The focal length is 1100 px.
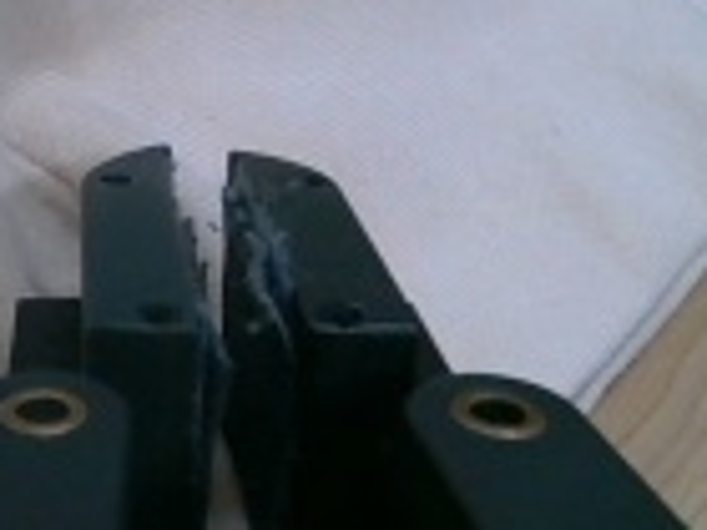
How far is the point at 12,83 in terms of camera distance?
11.4 cm

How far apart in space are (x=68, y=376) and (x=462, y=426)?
25 millimetres

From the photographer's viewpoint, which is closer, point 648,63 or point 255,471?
point 255,471

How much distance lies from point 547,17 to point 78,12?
7.8 cm

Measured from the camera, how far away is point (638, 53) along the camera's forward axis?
0.580ft

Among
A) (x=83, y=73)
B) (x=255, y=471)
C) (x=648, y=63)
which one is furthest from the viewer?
(x=648, y=63)

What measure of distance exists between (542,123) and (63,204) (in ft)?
0.241

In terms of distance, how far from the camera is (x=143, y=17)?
129 millimetres

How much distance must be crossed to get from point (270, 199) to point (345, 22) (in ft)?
0.208

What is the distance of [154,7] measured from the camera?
0.131 m

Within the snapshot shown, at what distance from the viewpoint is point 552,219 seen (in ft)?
0.480

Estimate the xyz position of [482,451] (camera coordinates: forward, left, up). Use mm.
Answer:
(71, -7, -11)

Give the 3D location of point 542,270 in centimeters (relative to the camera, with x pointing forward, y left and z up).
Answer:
(13.9, -2.1, 0.0)

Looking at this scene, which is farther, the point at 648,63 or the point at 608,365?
the point at 648,63

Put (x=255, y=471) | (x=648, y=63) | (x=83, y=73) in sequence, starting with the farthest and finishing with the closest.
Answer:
(x=648, y=63), (x=83, y=73), (x=255, y=471)

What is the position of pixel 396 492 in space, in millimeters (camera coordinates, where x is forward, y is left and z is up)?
(76, -2, -15)

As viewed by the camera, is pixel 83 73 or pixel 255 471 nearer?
pixel 255 471

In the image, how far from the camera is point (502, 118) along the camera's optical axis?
6.07 inches

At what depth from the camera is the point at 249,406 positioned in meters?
0.084

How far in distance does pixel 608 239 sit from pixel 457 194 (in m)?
0.021

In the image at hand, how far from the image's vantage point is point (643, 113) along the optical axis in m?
0.169

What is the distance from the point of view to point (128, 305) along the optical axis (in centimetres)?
7.6

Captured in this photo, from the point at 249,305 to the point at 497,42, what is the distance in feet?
0.297
